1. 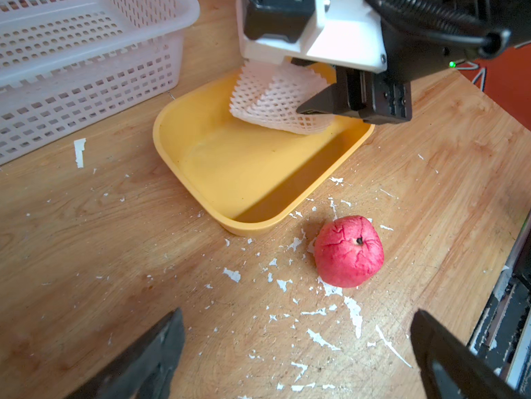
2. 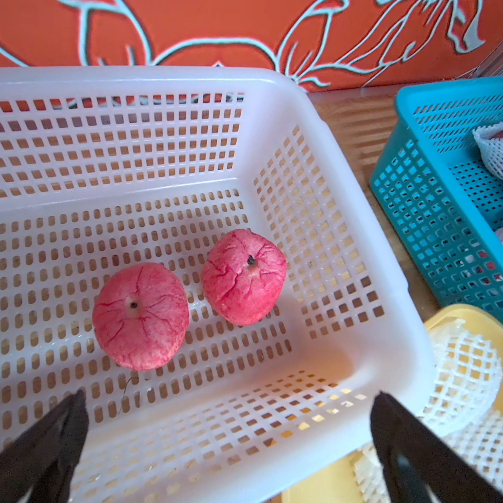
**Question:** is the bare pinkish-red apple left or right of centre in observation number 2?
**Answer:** Left

